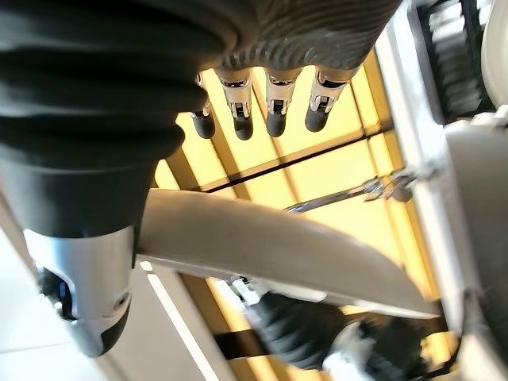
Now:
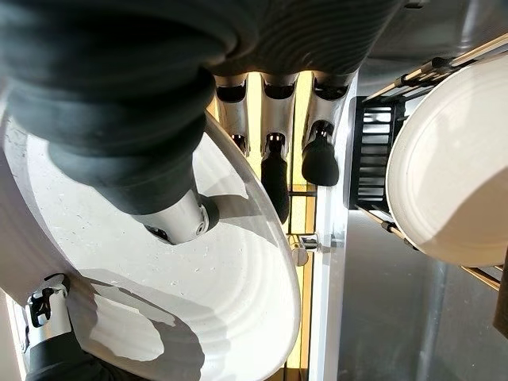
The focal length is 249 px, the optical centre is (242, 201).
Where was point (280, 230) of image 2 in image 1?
moved
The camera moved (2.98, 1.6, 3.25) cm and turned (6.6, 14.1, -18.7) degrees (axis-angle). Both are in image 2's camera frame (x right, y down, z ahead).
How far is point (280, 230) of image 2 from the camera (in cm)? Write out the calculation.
Same point in image 1: it moved, so can't triangulate
Depth by eye ≈ 10.5 cm
